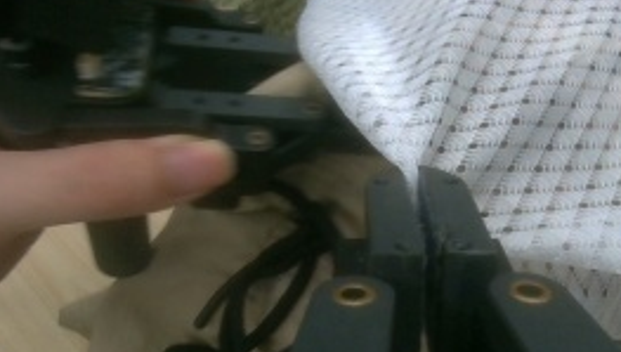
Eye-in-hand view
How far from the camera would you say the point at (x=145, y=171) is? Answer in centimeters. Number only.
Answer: 13.2
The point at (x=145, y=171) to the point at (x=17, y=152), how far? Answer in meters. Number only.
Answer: 0.029
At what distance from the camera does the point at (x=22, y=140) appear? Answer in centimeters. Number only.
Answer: 13.1
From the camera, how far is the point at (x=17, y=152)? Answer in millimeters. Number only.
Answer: 130
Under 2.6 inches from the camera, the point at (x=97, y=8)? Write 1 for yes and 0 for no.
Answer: 0
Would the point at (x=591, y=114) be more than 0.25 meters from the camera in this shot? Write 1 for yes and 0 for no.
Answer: 0
